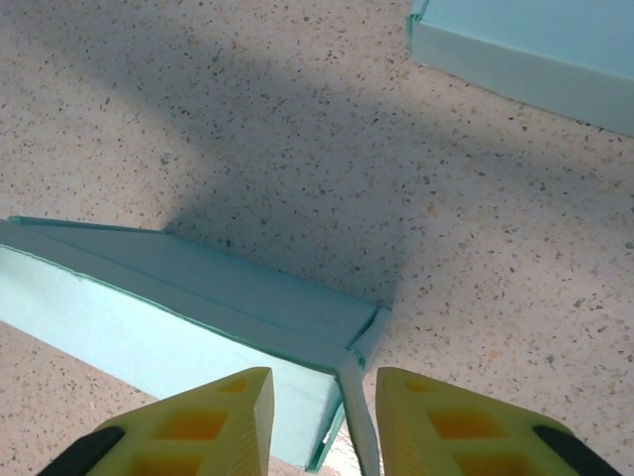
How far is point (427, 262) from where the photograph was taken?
21.2 centimetres

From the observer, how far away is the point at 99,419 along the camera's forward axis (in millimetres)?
265

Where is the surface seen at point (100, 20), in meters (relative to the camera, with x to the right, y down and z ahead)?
(-0.153, -0.156, 0.270)

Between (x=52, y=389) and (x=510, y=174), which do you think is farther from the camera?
(x=52, y=389)

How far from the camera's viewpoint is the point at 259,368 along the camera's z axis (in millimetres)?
88

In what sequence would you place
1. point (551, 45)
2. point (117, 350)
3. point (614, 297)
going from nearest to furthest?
point (117, 350)
point (551, 45)
point (614, 297)

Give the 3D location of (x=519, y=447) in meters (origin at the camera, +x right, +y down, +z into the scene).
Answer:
(0.030, 0.031, 0.057)

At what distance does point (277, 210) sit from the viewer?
0.235 meters

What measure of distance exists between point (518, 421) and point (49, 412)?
1.064 feet

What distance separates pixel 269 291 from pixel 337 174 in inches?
3.27

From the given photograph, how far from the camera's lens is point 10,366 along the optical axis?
28.6 centimetres

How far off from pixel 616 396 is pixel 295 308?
16.5 cm

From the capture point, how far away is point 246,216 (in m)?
0.240

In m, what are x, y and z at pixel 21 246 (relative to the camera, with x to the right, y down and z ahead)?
(-0.113, 0.002, 0.146)

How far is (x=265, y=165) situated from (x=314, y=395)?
0.155 m

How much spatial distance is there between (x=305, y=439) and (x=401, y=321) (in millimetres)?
107

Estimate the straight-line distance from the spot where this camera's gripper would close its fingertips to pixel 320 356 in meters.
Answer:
0.024

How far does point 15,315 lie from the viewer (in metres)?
0.154

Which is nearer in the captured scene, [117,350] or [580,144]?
[117,350]

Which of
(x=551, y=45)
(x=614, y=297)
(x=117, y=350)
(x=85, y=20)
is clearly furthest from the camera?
(x=85, y=20)

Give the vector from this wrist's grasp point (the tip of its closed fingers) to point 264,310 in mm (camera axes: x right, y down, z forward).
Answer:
(-22, -8, 55)

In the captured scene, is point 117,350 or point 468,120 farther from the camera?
point 468,120

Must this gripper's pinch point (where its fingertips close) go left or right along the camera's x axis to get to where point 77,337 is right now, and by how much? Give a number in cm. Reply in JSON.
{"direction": "left", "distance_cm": 9.2}

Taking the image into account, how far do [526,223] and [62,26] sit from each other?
13.27 inches

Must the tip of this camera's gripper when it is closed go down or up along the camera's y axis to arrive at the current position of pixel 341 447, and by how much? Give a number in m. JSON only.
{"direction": "down", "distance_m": 0.084}

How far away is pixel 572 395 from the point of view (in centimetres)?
19.3

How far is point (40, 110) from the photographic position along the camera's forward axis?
283 mm
